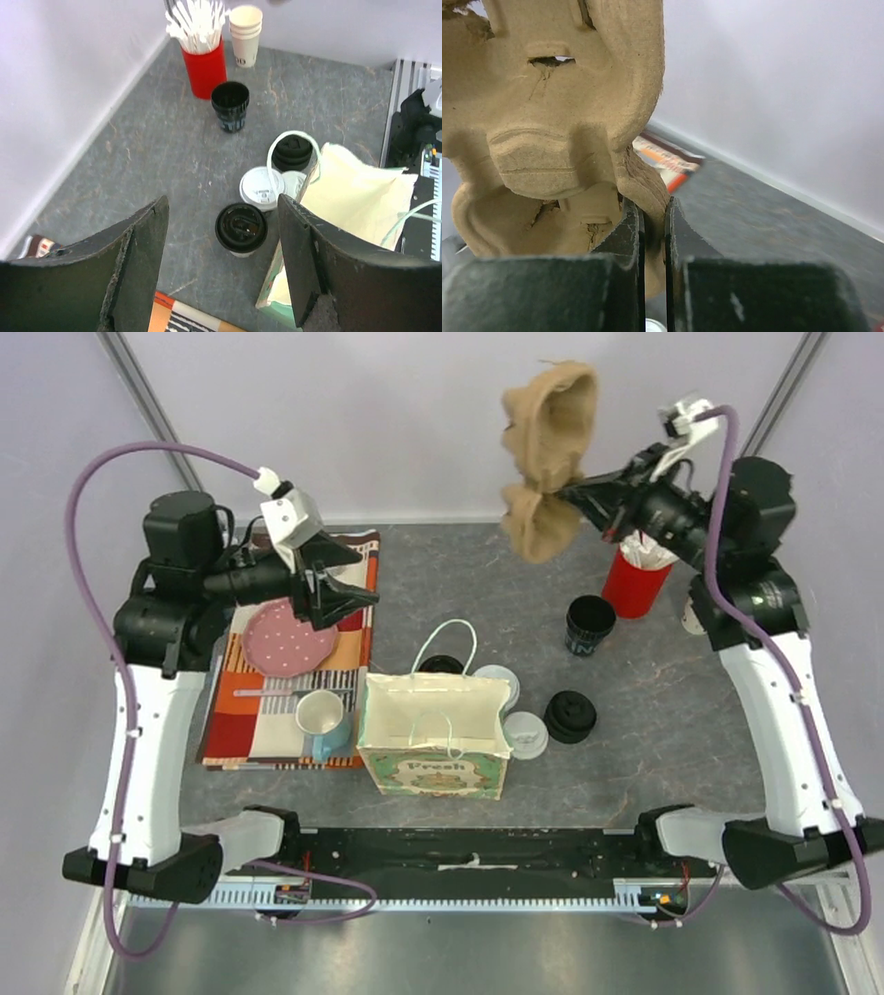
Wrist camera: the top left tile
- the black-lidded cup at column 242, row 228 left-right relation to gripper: right
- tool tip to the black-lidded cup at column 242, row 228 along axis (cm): 12.8
